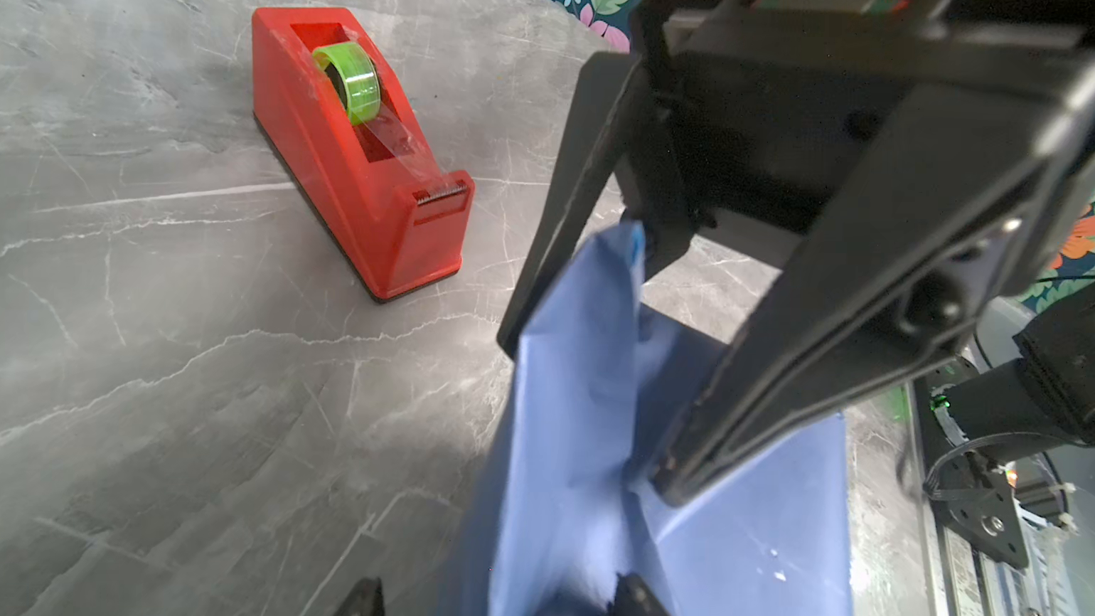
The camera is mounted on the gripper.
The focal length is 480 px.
<question>Report the depth value at the lime-green tape roll near (345, 58).</question>
<answer>approx. 24.8 cm</answer>
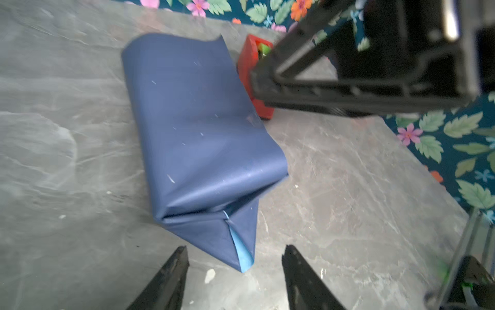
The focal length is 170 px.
<question>Report the depth value at the slate-blue paper near (215, 162).</question>
<answer>approx. 15.9 cm</answer>
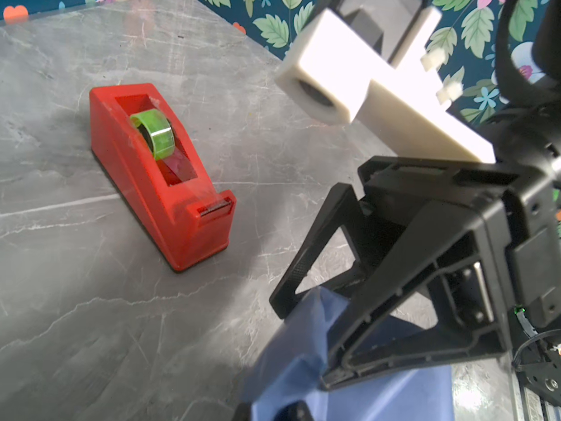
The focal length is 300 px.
<question>Report the depth value at the red tape dispenser near (145, 153).</question>
<answer>approx. 24.5 cm</answer>
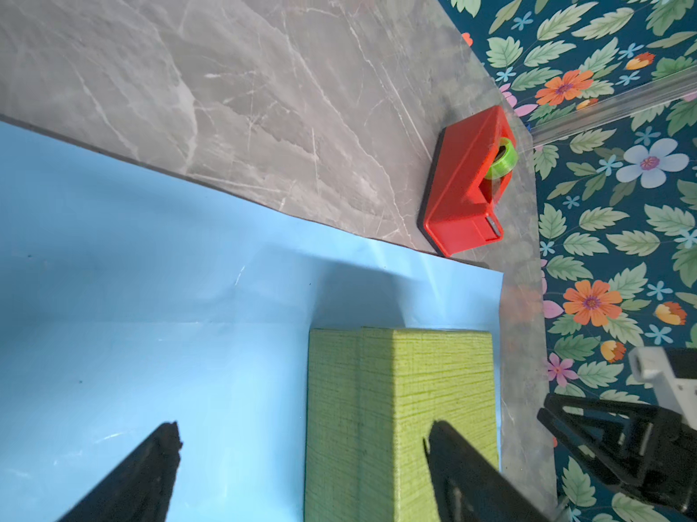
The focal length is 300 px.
<question>Report the depth value at the red tape dispenser near (473, 161).</question>
<answer>approx. 31.8 cm</answer>
